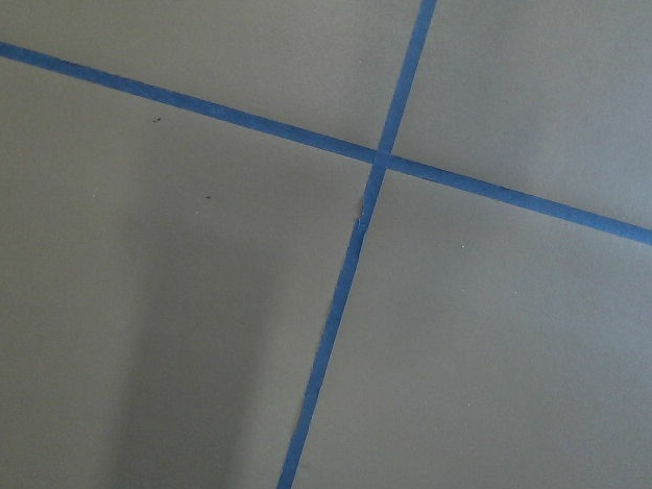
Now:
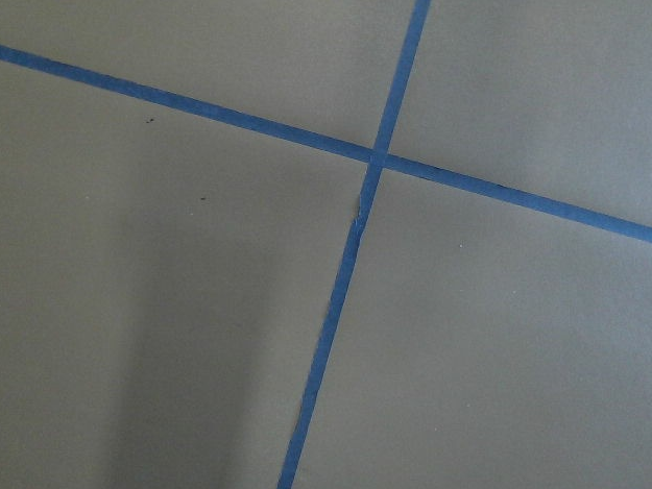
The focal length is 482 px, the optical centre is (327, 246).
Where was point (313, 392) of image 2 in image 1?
[315, 390]
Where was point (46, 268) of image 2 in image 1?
[52, 264]
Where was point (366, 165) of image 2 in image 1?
[370, 166]
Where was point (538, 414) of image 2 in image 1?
[538, 414]
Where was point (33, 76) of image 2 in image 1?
[42, 75]
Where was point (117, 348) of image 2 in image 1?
[121, 345]
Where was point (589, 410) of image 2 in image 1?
[589, 411]
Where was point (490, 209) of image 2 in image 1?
[492, 210]
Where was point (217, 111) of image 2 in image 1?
[223, 111]
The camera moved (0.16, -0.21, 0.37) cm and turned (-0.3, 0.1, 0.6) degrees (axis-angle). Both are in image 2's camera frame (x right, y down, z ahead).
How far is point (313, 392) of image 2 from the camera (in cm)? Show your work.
Match in image 1: (315, 390)
Lens distortion: small
Without the rotation = (315, 390) rotated by (0.3, -0.1, -0.6) degrees = (316, 387)
Shift in y = 387 - 392 = -5 px, too small to triangulate
Depth ≈ 34.4 cm
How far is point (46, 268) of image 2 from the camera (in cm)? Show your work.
Match in image 1: (52, 264)
Lens distortion: small
Without the rotation = (52, 264) rotated by (0.3, -0.1, -0.6) degrees = (51, 264)
Shift in x = 51 - 46 = 5 px, too small to triangulate
Depth ≈ 34.0 cm
